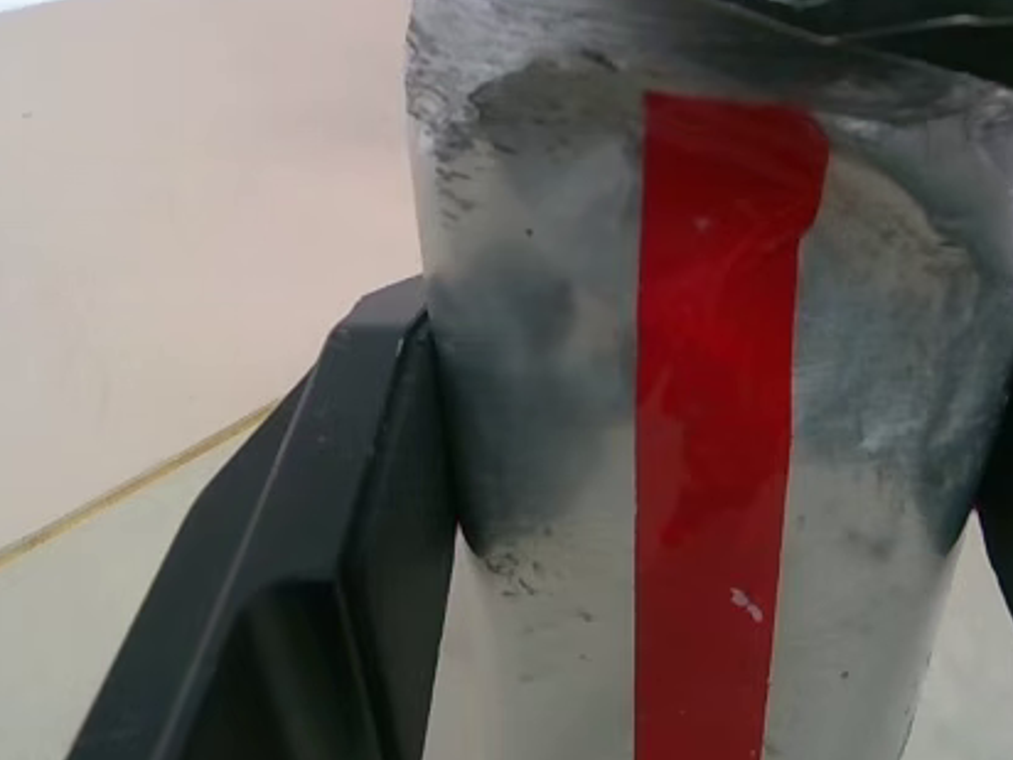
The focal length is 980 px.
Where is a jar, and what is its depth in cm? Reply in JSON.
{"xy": [724, 463], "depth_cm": 7.3}
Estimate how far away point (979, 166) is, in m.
0.07
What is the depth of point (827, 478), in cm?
7.4
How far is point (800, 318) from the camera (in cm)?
6.8
